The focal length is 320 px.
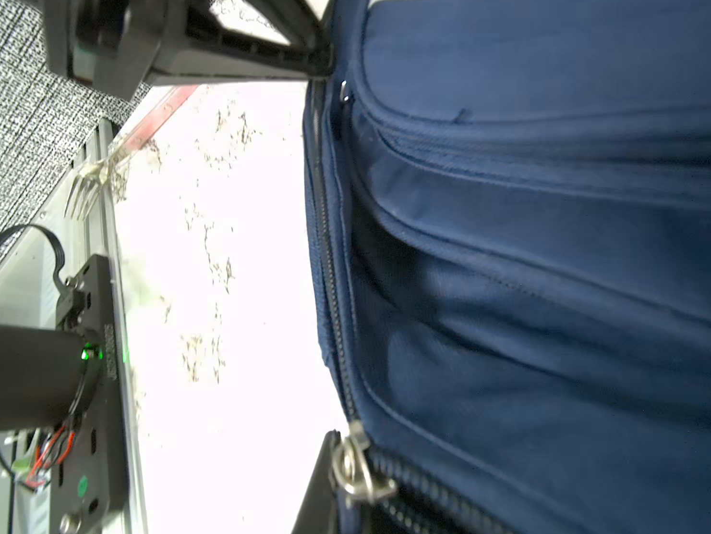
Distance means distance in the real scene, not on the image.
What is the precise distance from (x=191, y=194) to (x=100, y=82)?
153mm

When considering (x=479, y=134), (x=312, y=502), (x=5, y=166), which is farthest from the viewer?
(x=5, y=166)

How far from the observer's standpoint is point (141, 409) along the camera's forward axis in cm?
21.4

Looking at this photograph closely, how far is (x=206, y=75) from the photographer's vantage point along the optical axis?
121 millimetres

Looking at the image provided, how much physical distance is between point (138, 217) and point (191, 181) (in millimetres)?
76

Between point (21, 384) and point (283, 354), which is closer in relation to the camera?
point (283, 354)

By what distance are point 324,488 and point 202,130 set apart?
28.5cm

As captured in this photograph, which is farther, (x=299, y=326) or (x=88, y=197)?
(x=88, y=197)

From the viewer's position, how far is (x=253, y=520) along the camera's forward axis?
14.7 cm

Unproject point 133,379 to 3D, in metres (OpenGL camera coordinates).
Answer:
(-0.158, -0.075, -0.228)

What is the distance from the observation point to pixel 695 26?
75 mm

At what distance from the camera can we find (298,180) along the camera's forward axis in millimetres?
195

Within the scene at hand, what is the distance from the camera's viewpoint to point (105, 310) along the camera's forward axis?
0.864 feet

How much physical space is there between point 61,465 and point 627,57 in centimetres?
34.8

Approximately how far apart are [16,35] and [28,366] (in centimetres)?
34.8

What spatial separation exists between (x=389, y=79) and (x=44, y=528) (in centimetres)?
35.9

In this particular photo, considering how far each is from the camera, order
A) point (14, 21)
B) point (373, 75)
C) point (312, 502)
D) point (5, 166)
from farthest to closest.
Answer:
point (5, 166), point (14, 21), point (373, 75), point (312, 502)

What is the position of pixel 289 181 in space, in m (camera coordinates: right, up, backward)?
(-0.041, 0.049, -0.199)

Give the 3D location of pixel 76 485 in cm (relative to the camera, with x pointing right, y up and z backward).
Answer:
(-18.1, -13.2, -20.6)

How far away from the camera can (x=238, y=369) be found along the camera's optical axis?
178 mm

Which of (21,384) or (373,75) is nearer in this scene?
(373,75)

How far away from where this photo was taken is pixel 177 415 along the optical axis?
195mm

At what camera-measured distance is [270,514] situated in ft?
0.473
